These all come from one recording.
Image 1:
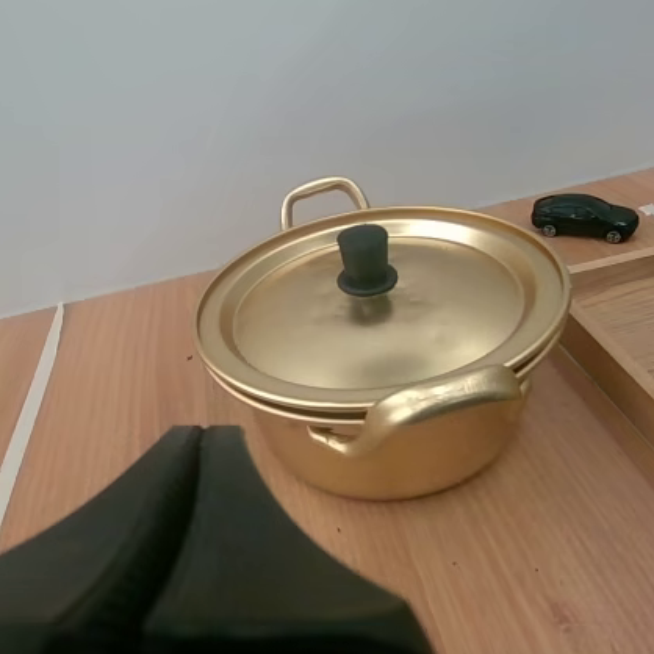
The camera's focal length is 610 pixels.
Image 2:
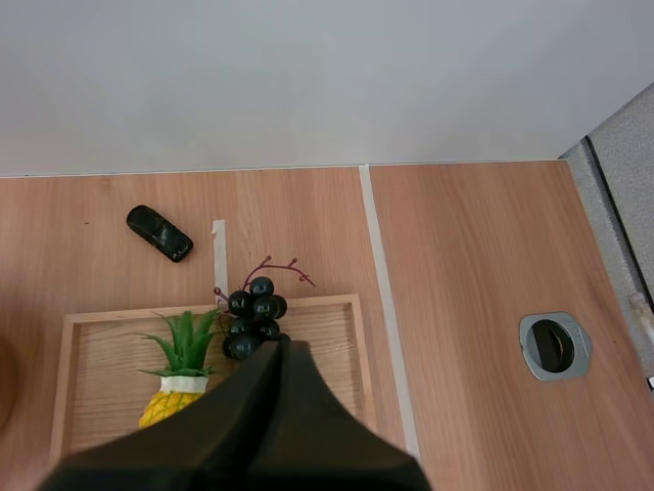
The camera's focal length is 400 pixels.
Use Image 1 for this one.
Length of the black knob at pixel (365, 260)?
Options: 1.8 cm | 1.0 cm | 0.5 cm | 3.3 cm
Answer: 3.3 cm
